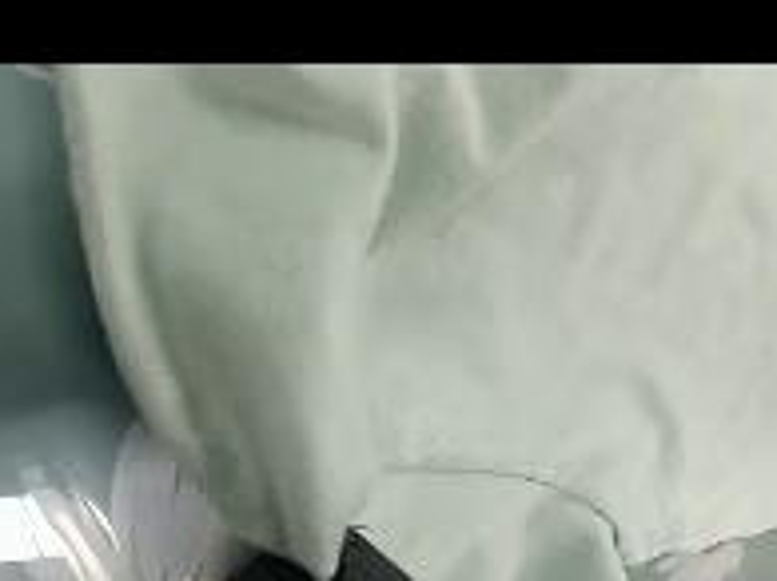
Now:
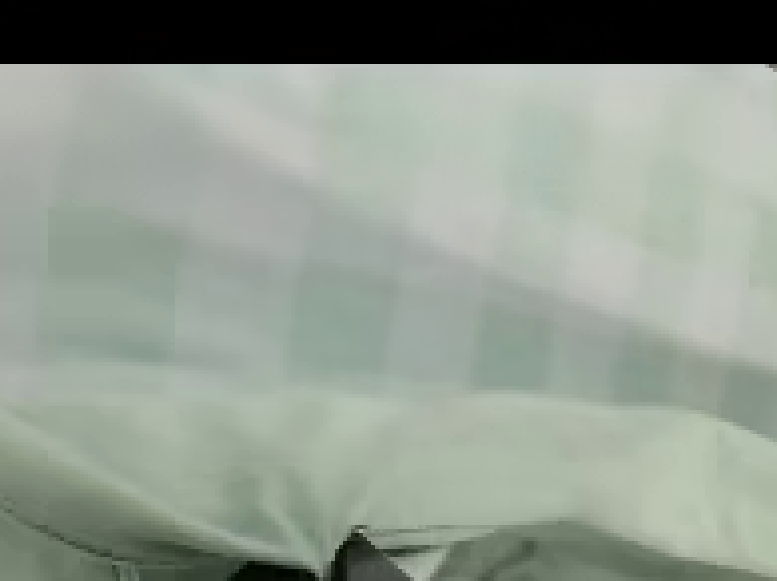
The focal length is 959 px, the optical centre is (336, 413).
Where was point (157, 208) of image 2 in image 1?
out of view
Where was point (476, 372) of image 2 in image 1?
out of view
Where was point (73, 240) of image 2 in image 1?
out of view
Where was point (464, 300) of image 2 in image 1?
out of view
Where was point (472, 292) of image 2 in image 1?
out of view
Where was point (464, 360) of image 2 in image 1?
out of view
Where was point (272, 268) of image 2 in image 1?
out of view
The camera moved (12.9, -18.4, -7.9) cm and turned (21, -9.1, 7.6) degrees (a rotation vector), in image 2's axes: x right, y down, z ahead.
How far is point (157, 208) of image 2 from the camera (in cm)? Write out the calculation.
Match in image 1: out of view, so can't triangulate
Depth: about 25.3 cm
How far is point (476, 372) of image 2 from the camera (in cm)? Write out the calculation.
Match in image 1: out of view, so can't triangulate
Depth: about 32.5 cm
